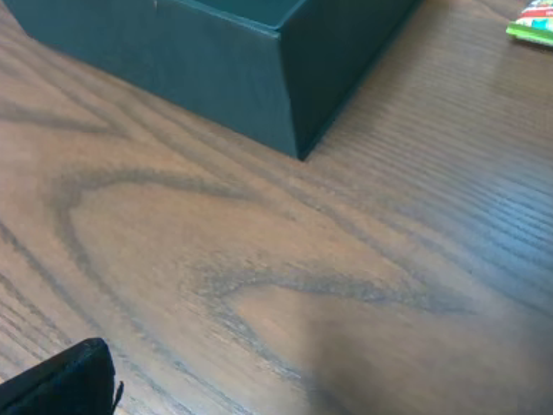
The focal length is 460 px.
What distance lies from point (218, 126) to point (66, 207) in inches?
3.38

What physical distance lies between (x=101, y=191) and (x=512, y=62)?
235mm

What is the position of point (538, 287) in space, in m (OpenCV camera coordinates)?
(0.111, 0.034, 0.185)

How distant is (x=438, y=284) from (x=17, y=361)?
17.9 cm

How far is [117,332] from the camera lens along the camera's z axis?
8.06 inches

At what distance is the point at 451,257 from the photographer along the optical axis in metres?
0.198

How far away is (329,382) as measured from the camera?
180 millimetres

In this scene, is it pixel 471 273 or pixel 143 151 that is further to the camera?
pixel 143 151

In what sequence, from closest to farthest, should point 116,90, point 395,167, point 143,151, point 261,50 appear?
point 261,50, point 395,167, point 143,151, point 116,90

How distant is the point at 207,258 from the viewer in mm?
216

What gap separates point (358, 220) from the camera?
214 mm

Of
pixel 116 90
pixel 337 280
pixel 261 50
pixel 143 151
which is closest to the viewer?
pixel 261 50

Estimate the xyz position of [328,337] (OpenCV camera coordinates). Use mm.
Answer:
(22, 53, 189)

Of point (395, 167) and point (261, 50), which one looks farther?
point (395, 167)

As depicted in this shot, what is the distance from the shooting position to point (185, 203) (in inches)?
9.17

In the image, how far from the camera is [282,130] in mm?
218

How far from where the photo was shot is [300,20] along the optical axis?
17.9 centimetres

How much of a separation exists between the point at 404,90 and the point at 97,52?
17.1cm

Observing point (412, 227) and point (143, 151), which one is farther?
point (143, 151)

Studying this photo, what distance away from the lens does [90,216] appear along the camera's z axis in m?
0.237

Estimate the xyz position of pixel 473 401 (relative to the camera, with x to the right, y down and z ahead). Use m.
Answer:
(0.075, 0.074, 0.168)

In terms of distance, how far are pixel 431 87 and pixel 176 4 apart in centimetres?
14.1

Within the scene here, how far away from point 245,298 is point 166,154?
0.306 feet
